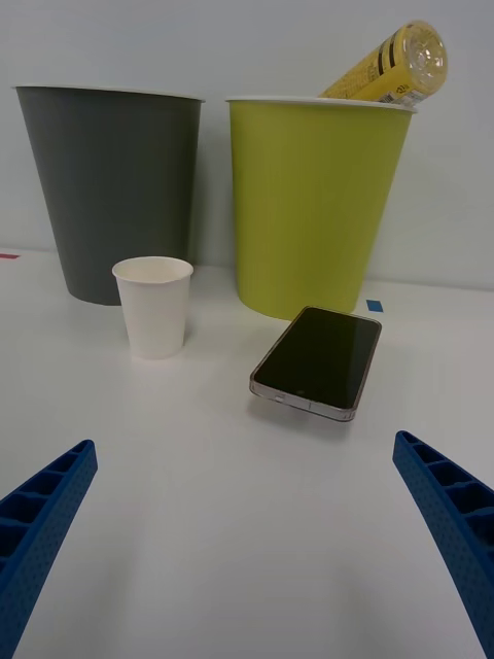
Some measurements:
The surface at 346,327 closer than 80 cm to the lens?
yep

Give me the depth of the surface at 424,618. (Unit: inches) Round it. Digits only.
8

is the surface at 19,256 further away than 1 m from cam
nope

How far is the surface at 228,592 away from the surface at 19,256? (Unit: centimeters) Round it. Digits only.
61

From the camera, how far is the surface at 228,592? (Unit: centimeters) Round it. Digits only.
20

